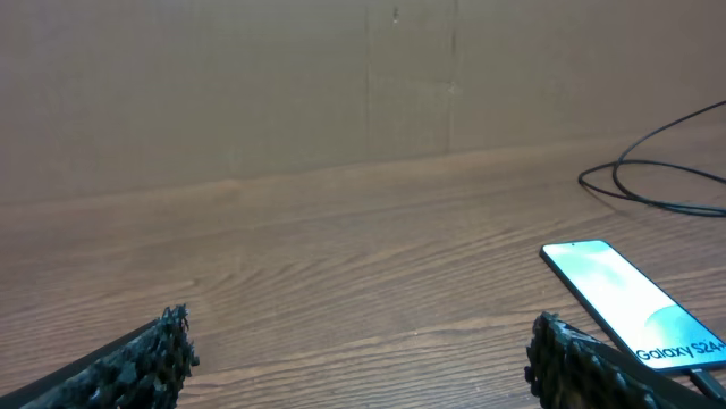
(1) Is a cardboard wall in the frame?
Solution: Yep
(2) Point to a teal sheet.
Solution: Not in frame
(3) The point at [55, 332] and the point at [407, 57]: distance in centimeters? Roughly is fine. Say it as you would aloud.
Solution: Fifty-five centimetres
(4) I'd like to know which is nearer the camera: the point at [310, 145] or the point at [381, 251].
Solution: The point at [381, 251]
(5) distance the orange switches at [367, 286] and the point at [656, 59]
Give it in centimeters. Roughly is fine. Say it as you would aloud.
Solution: Not in view
